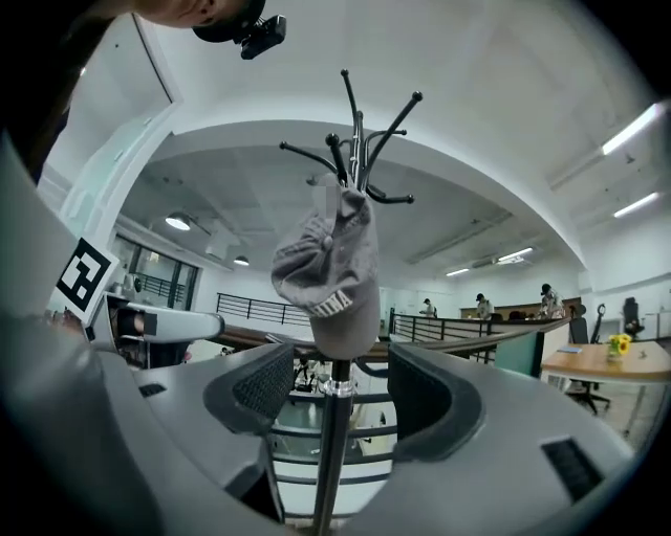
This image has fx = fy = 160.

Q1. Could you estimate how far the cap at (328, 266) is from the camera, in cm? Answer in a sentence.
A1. That's 18.6 centimetres.

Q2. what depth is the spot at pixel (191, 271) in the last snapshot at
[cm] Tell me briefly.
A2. Roughly 451.2 centimetres from the viewpoint.

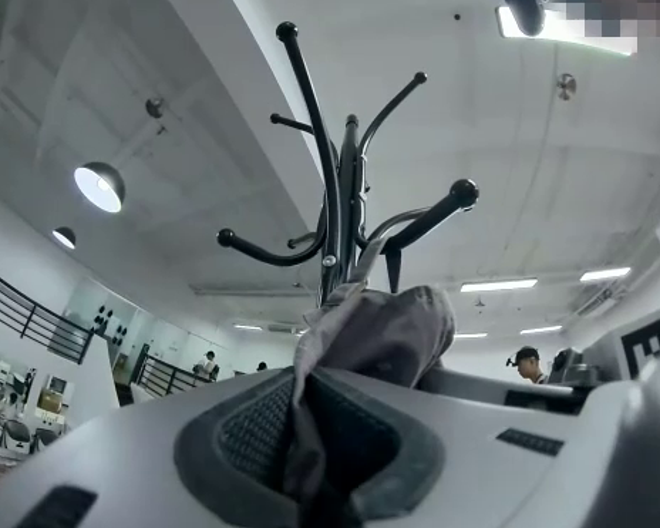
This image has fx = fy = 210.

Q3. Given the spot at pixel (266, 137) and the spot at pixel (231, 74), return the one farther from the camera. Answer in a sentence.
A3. The spot at pixel (266, 137) sits farther back.

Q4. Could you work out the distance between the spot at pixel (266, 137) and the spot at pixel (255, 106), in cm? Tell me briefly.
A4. Roughly 14.6 centimetres in a straight line.

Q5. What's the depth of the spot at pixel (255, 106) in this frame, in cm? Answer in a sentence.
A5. The spot at pixel (255, 106) sits about 71.4 centimetres away.

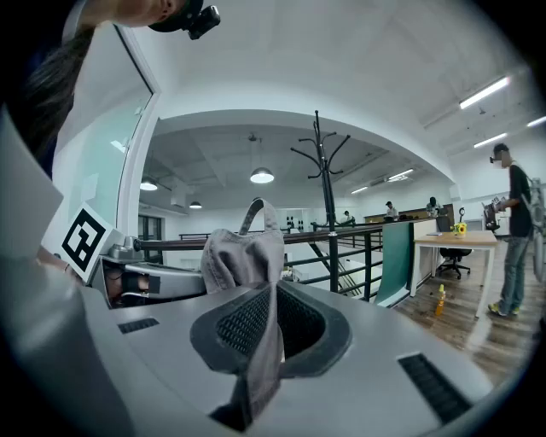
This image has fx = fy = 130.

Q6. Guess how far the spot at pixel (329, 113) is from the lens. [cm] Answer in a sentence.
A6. The camera is 110.5 centimetres from the spot at pixel (329, 113).

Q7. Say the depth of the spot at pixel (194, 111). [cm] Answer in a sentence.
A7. It's 86.0 centimetres away.

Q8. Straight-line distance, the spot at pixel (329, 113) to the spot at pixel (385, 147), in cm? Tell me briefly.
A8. Roughly 117.4 centimetres.

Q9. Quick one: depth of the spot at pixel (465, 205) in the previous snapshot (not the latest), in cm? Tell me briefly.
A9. About 14.3 centimetres.

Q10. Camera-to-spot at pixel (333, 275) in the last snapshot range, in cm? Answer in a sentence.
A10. That's 67.5 centimetres.

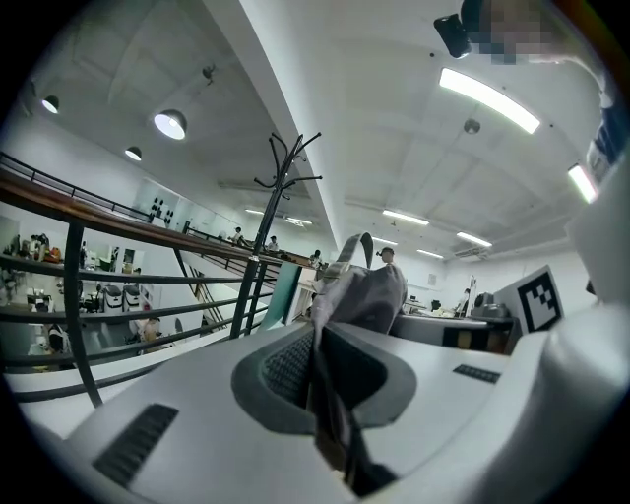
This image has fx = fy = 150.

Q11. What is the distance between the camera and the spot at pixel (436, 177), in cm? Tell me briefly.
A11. Approximately 254.2 centimetres.

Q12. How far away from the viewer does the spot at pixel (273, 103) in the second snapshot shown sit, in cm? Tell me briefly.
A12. Maybe 70.9 centimetres.

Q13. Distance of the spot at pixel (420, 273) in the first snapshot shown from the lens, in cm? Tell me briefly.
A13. 549.9 centimetres.

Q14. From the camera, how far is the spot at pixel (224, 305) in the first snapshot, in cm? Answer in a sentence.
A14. It's 513.7 centimetres away.

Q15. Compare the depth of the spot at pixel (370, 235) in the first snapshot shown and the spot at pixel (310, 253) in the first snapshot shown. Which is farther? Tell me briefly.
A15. the spot at pixel (370, 235) in the first snapshot shown

